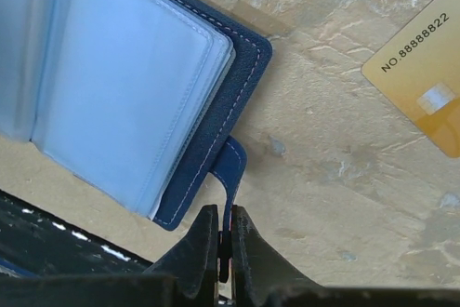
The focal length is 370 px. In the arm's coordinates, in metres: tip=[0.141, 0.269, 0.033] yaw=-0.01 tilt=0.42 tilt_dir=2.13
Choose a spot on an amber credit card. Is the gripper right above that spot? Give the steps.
Amber credit card: pixel (448, 71)
Spot straight below the gripper: (239, 182)
Error right in the image ≈ 0.073 m
Error up in the image ≈ 0.057 m
Image right, in the arm's axes = (cos(yaw), sin(yaw)) = (cos(-0.01), sin(-0.01)) = (1.000, -0.010)
Image up, in the arm's axes = (-sin(yaw), cos(yaw)) = (0.010, 1.000)
Move = error right × image right + error up × image up = 0.073 × (1.000, -0.010) + 0.057 × (0.010, 1.000) = (0.074, 0.056) m
Target = tip + move = (0.141, 0.269) + (0.074, 0.056) = (0.215, 0.325) m
Length of the move = √(0.074² + 0.056²) = 0.093 m
Lined up (within 0.02 m)? 0.093 ≥ 0.02, so no
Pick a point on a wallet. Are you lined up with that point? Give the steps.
Wallet: pixel (80, 55)
Spot straight below the gripper: (239, 182)
Error right in the image ≈ -0.060 m
Error up in the image ≈ 0.058 m
Image right, in the arm's axes = (cos(yaw), sin(yaw)) = (cos(-0.01), sin(-0.01)) = (1.000, -0.010)
Image up, in the arm's axes = (-sin(yaw), cos(yaw)) = (0.010, 1.000)
Move = error right × image right + error up × image up = -0.060 × (1.000, -0.010) + 0.058 × (0.010, 1.000) = (-0.059, 0.059) m
Target = tip + move = (0.141, 0.269) + (-0.059, 0.059) = (0.082, 0.328) m
Length of the move = √((-0.059)² + 0.059²) = 0.083 m
Lined up (within 0.02 m)? 0.083 ≥ 0.02, so no
